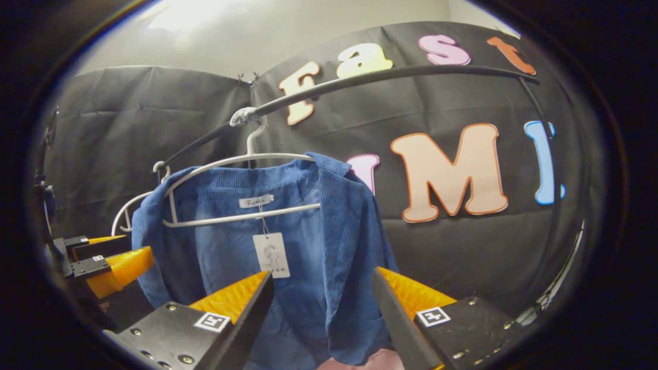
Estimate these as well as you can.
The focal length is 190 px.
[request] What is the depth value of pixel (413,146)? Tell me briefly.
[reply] Along the camera's viewing axis, pixel (413,146) is 21.8 inches out.
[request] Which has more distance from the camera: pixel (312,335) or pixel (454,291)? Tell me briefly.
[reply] Between pixel (454,291) and pixel (312,335), the more distant from the lens is pixel (454,291).
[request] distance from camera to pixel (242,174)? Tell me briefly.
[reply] Pixel (242,174) sits 10.9 inches from the camera.
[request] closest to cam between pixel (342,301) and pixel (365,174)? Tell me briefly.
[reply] Checking pixel (342,301) against pixel (365,174), the one with less depth is pixel (342,301).
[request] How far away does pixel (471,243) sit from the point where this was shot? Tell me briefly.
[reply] The estimated depth of pixel (471,243) from the camera is 17.9 inches.
